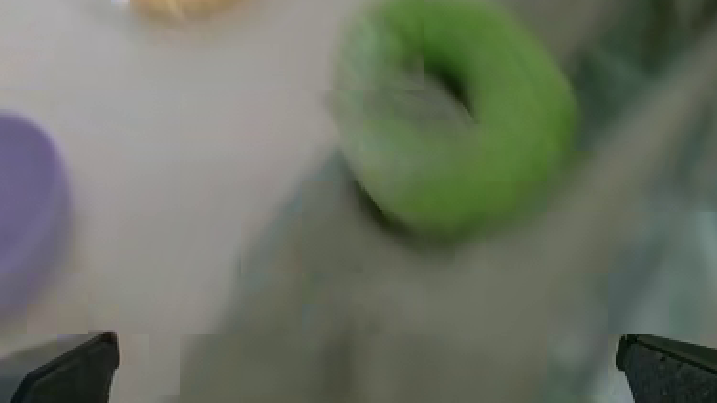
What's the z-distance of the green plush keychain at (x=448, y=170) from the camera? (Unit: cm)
16.7 centimeters
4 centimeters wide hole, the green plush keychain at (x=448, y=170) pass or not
no
